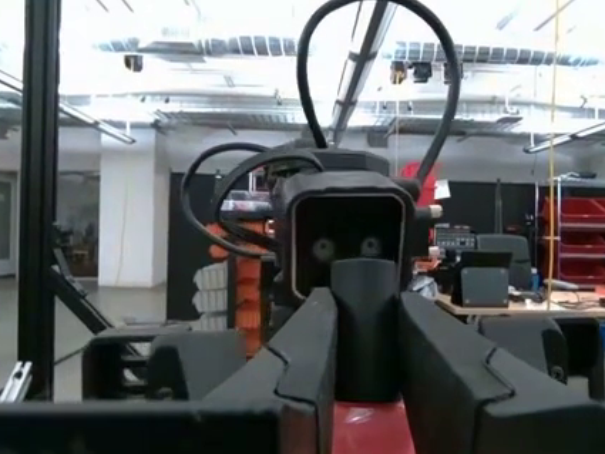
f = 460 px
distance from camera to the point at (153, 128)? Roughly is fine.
538 centimeters

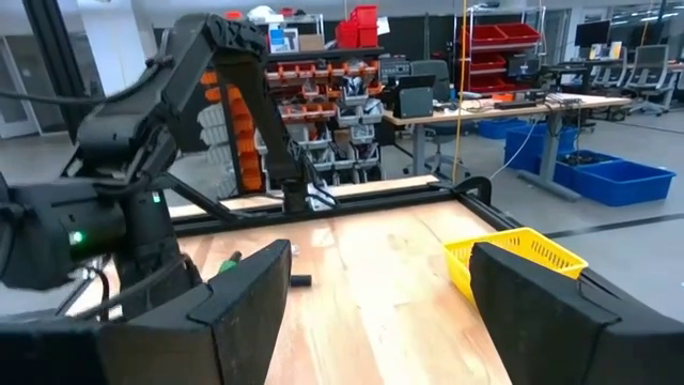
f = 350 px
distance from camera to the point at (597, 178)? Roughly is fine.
266 centimeters

